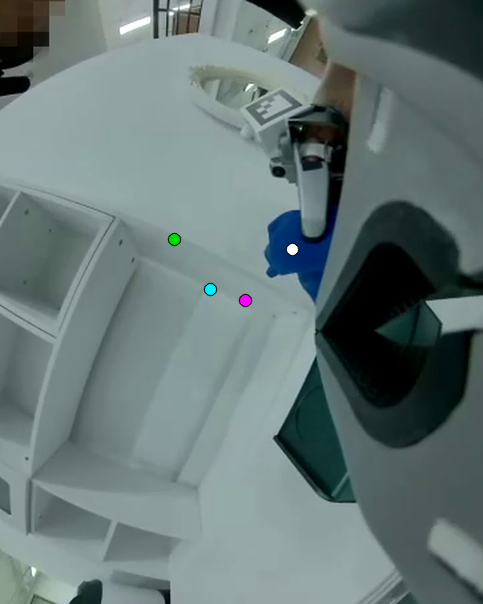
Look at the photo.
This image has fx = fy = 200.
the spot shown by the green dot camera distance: 0.421 metres
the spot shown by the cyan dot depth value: 0.664 metres
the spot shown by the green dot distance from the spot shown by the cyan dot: 0.264 metres
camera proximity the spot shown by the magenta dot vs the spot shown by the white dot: the spot shown by the white dot
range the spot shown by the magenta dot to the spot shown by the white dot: 0.428 metres
